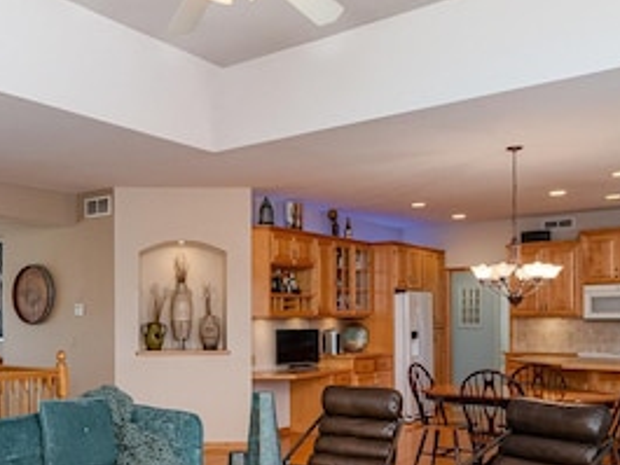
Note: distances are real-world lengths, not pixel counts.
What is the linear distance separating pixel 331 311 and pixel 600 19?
16.2 feet

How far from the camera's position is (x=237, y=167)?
254 inches

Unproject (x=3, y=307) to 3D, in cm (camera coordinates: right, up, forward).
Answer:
(-349, -83, 813)

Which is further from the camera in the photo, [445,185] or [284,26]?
[445,185]

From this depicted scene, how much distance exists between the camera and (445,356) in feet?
36.3

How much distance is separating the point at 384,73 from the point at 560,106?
1.06m

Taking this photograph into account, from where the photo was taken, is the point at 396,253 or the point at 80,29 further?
the point at 396,253

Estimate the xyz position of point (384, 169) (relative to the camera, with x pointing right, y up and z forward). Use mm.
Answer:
(595, 520, 6925)

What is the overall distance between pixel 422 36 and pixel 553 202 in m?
5.05

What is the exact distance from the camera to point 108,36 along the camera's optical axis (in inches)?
185

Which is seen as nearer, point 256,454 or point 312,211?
point 256,454

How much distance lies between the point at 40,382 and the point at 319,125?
292cm

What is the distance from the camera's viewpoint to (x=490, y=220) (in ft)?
35.6

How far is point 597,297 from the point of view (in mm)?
9630

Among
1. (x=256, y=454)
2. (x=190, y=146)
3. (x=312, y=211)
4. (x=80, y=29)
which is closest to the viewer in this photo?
(x=256, y=454)

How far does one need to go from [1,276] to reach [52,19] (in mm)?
4839

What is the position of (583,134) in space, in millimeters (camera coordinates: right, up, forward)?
(1851, 650, 5970)

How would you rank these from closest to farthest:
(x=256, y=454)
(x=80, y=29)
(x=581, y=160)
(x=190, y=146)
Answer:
(x=256, y=454), (x=80, y=29), (x=190, y=146), (x=581, y=160)

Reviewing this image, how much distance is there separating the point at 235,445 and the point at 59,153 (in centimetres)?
335

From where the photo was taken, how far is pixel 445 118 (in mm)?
5155

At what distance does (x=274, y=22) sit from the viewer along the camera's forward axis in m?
4.81

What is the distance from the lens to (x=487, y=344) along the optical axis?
11.2 metres

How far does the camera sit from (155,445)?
4160 mm
